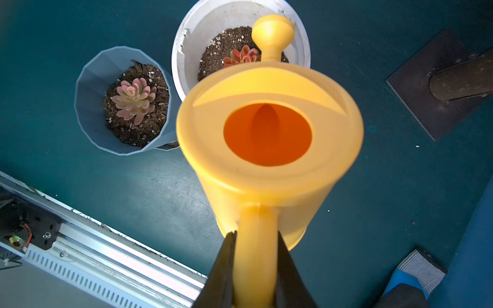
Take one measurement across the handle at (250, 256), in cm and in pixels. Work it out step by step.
Real size ≈ 1.4 cm
Edges: (234, 256), (277, 257)
Apparent size = √((277 - 234)² + (257 - 256)²) = 43 px
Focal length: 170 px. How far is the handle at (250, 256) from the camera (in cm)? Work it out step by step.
Distance = focal length × real size / apparent size = 170 × 1.4 / 43 = 5.5 cm
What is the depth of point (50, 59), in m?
0.371
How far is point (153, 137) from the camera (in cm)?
27.7
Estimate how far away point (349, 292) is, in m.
0.361
